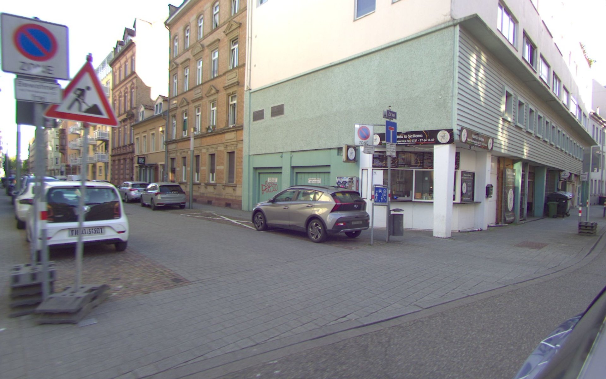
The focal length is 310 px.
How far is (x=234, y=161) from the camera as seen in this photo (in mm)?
18651

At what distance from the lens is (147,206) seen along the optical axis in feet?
61.2

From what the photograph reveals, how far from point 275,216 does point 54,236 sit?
5.42m

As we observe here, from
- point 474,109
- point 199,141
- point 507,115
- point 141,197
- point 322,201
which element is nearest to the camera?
point 322,201

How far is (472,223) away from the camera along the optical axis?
11.9 meters

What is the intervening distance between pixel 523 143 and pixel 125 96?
52.7 feet

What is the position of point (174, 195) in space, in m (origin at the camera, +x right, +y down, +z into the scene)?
(-6.75, 0.47, 16.99)

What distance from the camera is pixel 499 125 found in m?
11.9

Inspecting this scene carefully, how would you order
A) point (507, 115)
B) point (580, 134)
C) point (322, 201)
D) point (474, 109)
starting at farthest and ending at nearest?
point (580, 134) → point (507, 115) → point (474, 109) → point (322, 201)

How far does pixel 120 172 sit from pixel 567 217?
134 ft

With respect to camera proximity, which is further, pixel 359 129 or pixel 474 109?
pixel 474 109

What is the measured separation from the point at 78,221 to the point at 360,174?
8.91 m

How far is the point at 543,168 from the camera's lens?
1916 centimetres

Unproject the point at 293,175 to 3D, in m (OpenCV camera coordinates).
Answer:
(-0.27, -0.46, 14.96)

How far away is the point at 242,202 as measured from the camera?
1774 cm

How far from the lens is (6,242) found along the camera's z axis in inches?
292

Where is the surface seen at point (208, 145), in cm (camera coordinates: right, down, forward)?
(-605, -259, 2084)

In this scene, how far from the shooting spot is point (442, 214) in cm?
974

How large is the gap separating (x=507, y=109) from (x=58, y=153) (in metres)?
94.2

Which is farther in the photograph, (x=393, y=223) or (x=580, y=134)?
(x=580, y=134)

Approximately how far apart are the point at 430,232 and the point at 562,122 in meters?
17.4

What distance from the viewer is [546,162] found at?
58.3 ft

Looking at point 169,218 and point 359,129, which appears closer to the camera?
point 359,129
